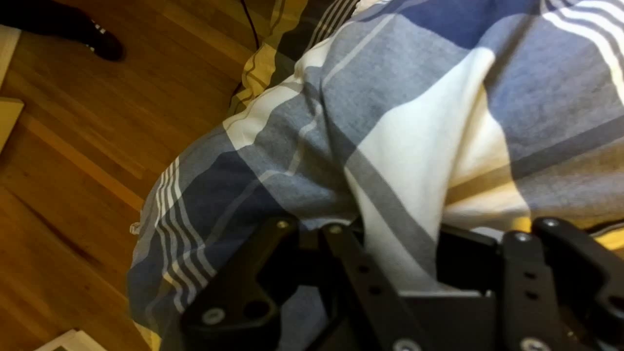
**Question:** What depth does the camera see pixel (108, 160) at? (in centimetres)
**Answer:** The camera is 154.5 cm from pixel (108, 160).

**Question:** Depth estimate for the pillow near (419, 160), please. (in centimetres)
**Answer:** I'd estimate 13.6 cm.

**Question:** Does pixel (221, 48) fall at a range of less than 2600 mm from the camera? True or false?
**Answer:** True

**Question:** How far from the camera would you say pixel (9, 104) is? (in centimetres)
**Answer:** Approximately 154.9 cm.

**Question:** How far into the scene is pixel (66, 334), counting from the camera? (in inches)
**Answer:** The camera is 66.1 in from pixel (66, 334).

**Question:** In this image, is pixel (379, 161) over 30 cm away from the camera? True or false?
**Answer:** False

